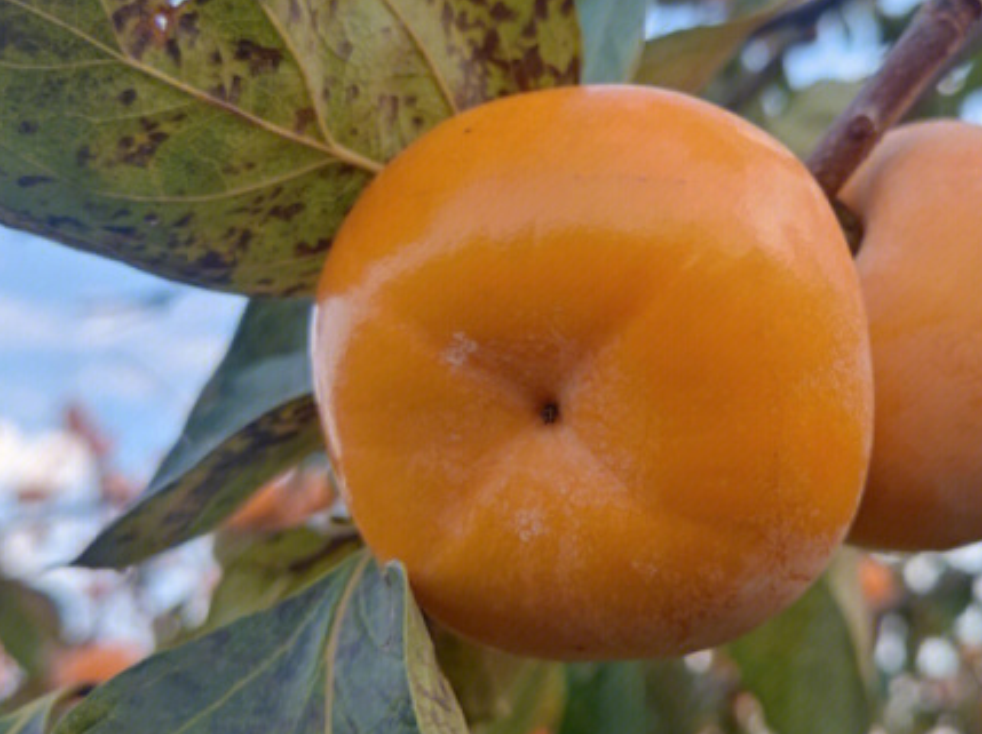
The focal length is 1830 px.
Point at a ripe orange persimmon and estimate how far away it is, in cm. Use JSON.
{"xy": [598, 371], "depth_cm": 22.4}
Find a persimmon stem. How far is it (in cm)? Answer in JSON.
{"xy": [935, 14], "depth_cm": 27.0}
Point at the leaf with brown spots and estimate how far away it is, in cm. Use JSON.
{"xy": [181, 10], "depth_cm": 23.7}
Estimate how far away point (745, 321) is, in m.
0.219
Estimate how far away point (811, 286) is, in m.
0.225
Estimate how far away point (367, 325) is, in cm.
22.8
